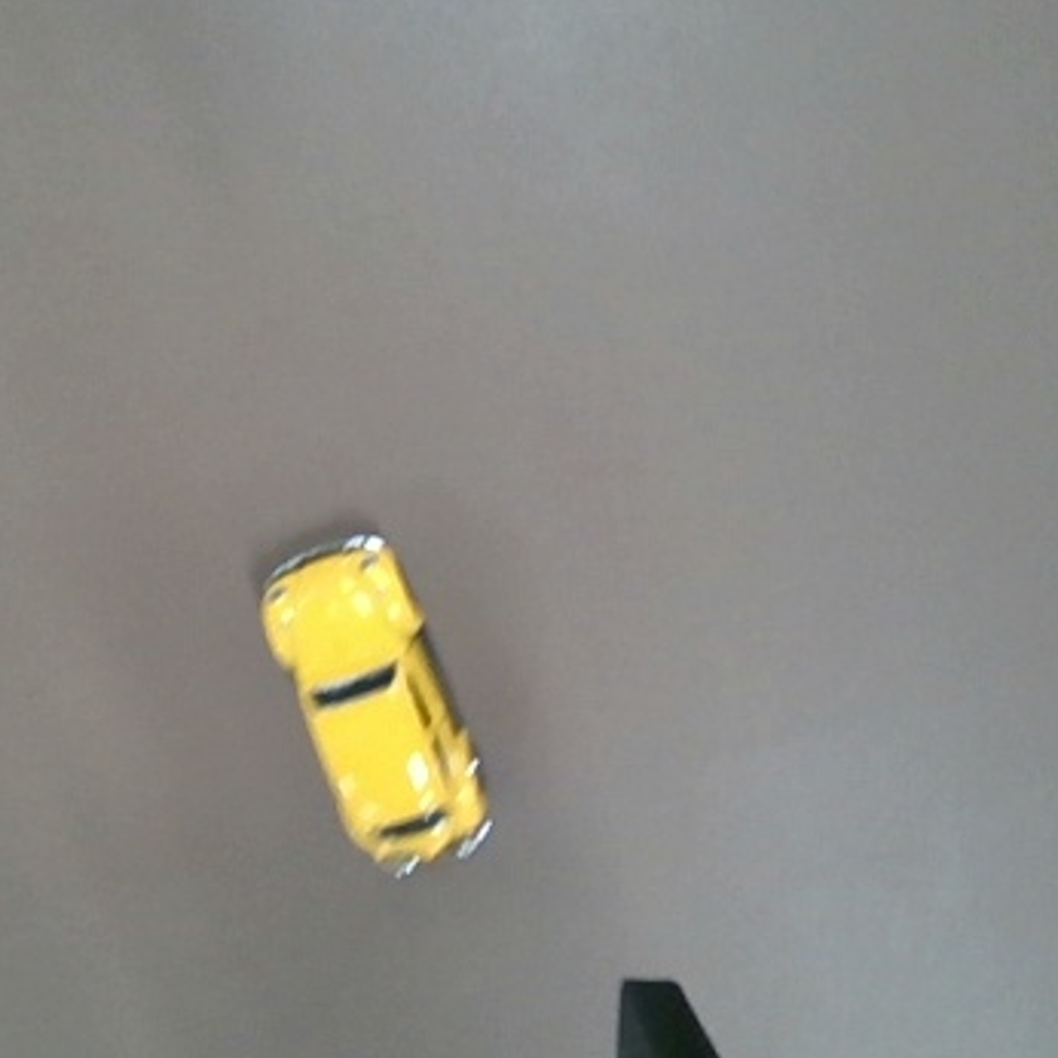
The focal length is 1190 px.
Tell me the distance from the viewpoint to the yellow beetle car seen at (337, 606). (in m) 0.371 m
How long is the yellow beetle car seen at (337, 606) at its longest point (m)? 0.109 m
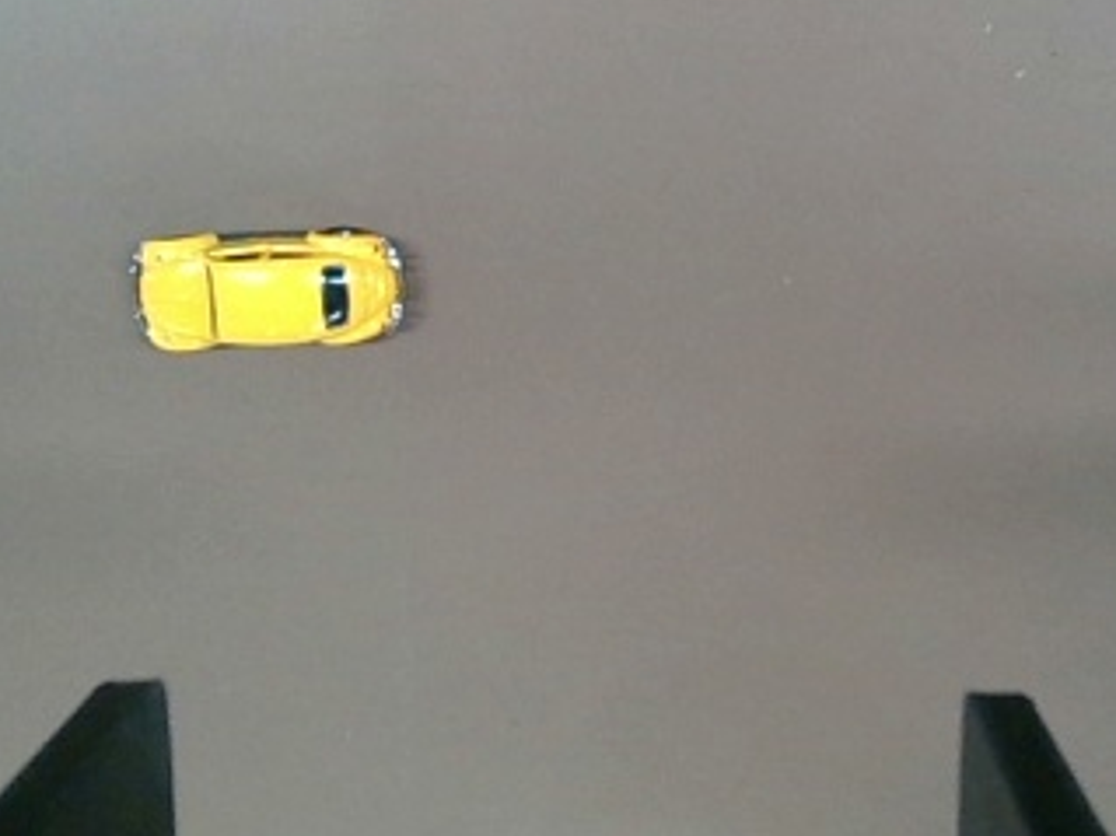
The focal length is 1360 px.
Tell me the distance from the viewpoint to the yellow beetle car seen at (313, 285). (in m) 0.538 m
